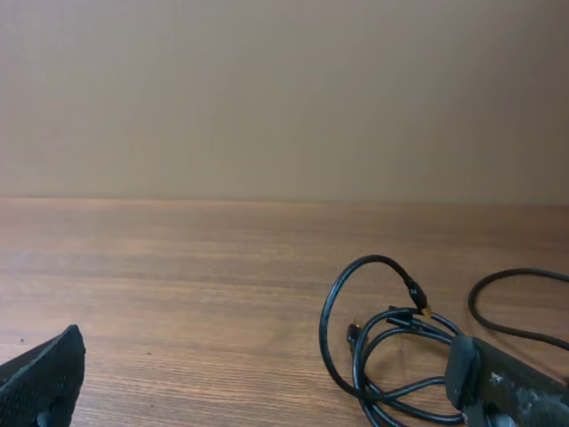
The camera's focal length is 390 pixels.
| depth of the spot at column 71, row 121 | 62.0 centimeters |
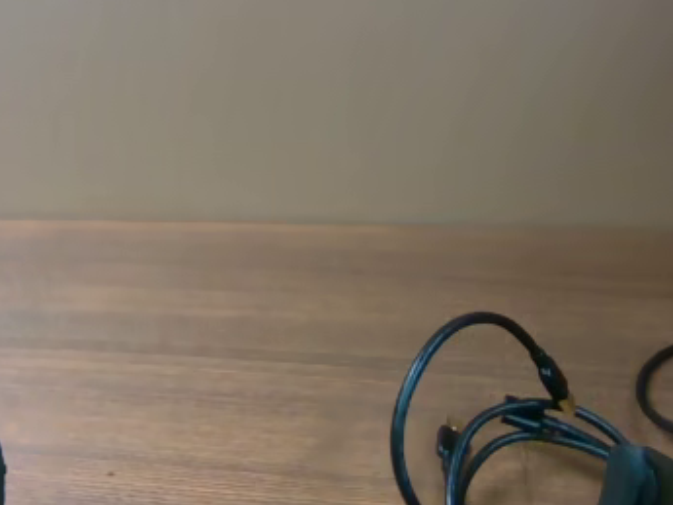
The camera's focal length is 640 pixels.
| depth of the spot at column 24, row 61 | 59.8 centimeters |
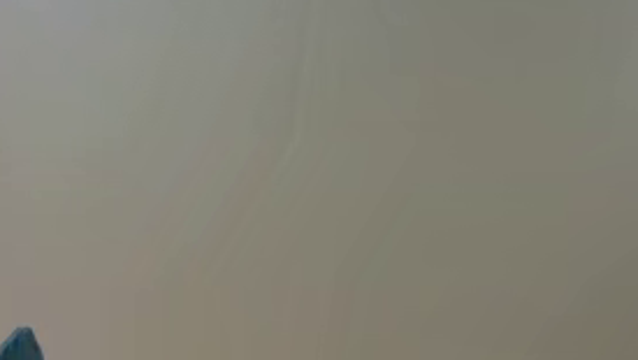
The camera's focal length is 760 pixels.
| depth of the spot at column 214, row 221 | 69.0 centimeters |
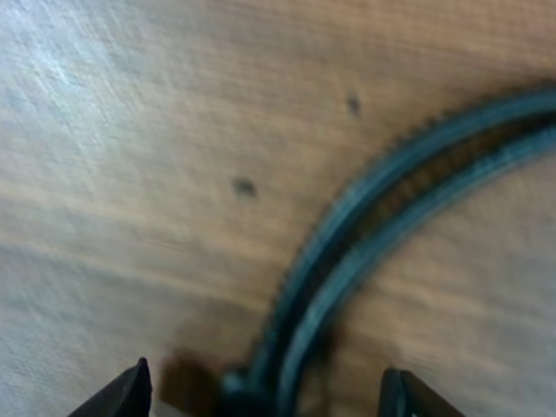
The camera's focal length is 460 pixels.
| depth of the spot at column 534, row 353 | 9.5 centimeters |
